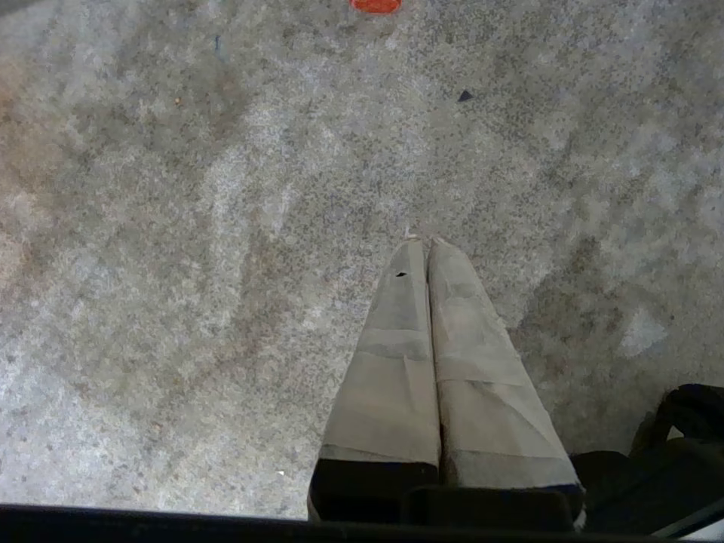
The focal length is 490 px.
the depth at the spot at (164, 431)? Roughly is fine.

57 cm

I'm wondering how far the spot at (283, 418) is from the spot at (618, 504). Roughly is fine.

35 cm

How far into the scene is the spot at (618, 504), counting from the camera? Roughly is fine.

34 cm

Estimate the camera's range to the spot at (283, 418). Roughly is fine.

56 cm

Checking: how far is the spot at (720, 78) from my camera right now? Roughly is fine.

48 cm

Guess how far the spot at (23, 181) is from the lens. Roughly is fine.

53 cm

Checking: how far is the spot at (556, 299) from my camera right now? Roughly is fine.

52 cm

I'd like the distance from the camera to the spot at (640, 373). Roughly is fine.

53 cm

